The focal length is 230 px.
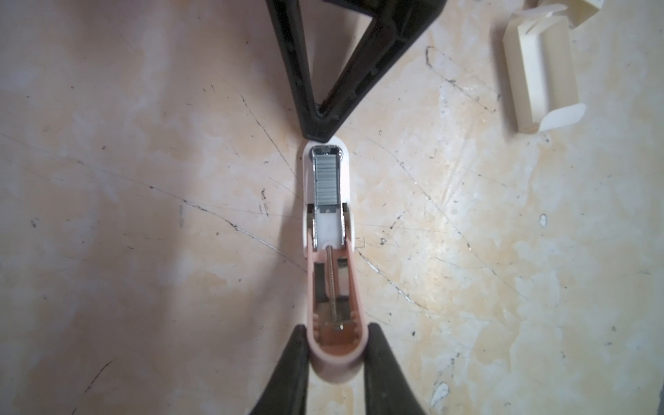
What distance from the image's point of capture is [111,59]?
0.14 meters

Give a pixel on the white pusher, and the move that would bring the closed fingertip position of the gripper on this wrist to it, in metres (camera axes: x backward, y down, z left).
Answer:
(329, 227), offset (-0.032, -0.039, 0.003)

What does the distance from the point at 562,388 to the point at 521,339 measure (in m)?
0.04

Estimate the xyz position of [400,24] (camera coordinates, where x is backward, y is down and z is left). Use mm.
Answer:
(-80, -57, -22)

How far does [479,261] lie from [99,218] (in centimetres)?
23.7

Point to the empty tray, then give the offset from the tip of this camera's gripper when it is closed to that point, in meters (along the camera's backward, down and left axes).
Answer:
(538, 71), offset (-0.057, -0.131, -0.131)

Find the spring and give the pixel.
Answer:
(332,284)

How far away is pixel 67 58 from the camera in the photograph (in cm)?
13.7

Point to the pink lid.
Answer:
(355, 287)

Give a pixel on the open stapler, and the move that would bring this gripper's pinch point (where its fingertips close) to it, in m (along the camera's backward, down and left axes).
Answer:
(344, 180), offset (-0.051, -0.065, -0.006)

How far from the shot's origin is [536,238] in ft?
0.51

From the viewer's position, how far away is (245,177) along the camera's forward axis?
0.14 m

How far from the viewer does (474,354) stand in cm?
15.4

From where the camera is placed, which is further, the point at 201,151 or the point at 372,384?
the point at 201,151

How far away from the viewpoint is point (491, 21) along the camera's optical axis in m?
0.15

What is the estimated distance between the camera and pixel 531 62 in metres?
0.15

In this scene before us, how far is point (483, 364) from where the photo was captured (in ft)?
0.51

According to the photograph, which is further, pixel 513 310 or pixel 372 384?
pixel 513 310

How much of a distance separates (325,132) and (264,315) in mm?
110

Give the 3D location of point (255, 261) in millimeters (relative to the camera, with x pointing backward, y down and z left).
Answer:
(-146, 33, 50)
